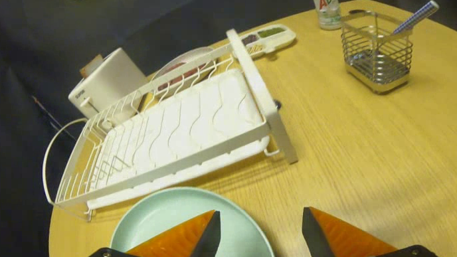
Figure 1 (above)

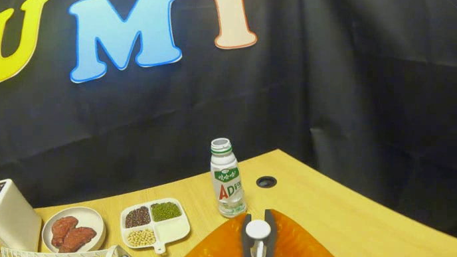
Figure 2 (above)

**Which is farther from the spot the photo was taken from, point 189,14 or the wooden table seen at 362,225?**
point 189,14

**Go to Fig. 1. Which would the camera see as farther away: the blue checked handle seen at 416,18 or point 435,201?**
blue checked handle seen at 416,18

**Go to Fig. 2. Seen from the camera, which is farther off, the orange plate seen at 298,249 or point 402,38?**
point 402,38

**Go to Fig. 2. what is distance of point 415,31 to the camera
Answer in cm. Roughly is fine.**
43

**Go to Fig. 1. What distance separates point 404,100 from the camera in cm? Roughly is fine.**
21

